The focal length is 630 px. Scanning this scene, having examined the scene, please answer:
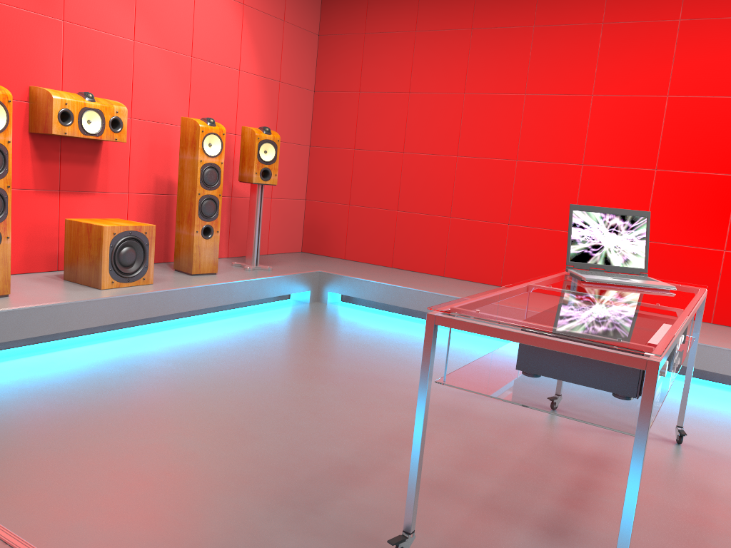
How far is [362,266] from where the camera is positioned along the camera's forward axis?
548 centimetres

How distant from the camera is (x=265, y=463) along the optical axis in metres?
2.18

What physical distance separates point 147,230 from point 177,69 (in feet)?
4.63

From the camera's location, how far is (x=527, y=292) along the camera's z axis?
2.02 meters

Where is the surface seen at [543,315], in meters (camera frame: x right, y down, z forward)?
(0.47, 0.11, 1.66)

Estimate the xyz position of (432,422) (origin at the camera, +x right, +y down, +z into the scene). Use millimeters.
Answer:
(285, 635, 2701)

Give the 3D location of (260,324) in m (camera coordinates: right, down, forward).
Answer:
(-0.69, 0.33, 4.13)

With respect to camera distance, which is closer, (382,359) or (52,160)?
(382,359)

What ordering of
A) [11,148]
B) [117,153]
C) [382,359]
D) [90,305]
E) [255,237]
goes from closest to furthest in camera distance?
[11,148]
[90,305]
[382,359]
[117,153]
[255,237]

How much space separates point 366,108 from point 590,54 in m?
1.91

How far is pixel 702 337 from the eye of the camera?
379cm

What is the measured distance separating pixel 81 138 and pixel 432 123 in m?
2.70

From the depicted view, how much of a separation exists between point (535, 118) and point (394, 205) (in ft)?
4.53

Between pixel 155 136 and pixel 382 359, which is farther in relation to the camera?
pixel 155 136

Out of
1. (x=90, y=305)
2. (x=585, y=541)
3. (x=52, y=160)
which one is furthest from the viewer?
(x=52, y=160)

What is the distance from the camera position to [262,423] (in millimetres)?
2521

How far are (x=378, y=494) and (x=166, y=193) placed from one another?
3.21 meters

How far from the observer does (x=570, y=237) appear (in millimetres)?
2642

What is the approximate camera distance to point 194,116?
4.69 m

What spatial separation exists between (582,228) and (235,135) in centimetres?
325

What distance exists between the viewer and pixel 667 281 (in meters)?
2.68

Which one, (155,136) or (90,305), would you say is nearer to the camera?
(90,305)

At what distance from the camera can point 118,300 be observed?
3426 mm
